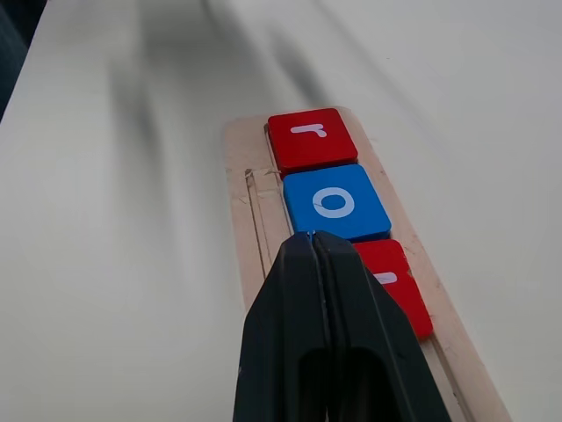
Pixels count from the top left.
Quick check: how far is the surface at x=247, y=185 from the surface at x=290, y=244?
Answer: approx. 33 mm
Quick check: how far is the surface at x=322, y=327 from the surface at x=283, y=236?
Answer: approx. 48 mm
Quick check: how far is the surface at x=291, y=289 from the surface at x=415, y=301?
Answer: approx. 61 mm
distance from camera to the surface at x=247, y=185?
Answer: approx. 127 mm
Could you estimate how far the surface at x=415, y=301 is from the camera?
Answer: approx. 110 mm
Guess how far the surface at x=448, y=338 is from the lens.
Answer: approx. 92 mm
